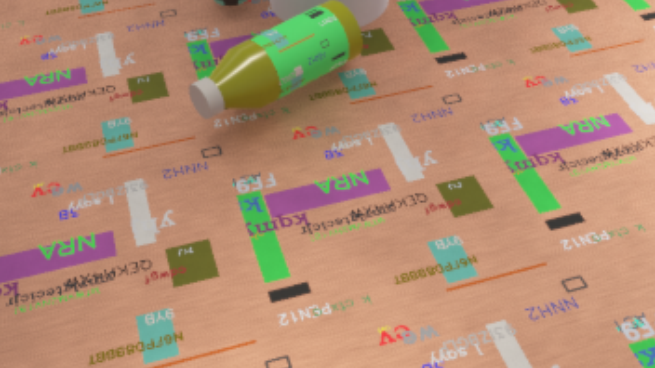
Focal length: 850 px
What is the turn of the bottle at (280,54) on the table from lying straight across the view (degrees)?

40 degrees.

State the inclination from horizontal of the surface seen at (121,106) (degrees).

0 degrees.

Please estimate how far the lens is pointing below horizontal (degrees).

45 degrees.

